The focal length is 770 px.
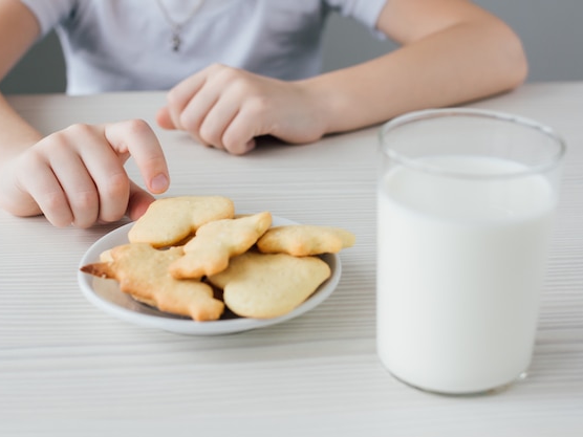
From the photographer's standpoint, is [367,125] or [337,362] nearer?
[337,362]

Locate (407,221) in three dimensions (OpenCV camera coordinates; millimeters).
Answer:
(66, 2, 435)

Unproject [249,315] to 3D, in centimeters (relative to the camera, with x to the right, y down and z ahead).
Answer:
(-3, 6, 49)

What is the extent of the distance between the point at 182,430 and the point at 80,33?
0.96m

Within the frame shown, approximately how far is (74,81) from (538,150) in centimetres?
101

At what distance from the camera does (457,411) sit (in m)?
0.46

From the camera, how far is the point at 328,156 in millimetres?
865

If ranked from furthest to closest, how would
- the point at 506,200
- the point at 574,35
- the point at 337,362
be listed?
the point at 574,35
the point at 337,362
the point at 506,200

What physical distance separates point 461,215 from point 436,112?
95mm

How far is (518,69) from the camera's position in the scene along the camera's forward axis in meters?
1.04

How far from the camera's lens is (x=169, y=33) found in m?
1.24

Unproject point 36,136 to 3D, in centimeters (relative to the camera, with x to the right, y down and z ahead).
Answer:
(-27, -9, 82)

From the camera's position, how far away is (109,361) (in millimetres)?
513

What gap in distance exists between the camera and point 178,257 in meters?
0.54

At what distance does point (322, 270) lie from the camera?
0.53 metres

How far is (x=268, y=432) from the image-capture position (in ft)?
1.46

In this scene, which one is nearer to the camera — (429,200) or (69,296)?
(429,200)

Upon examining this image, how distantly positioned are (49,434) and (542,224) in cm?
31

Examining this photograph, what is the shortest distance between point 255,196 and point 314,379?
0.31m

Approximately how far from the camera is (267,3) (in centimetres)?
125

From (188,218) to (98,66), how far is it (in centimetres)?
75

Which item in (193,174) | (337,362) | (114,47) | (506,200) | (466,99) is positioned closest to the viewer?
(506,200)
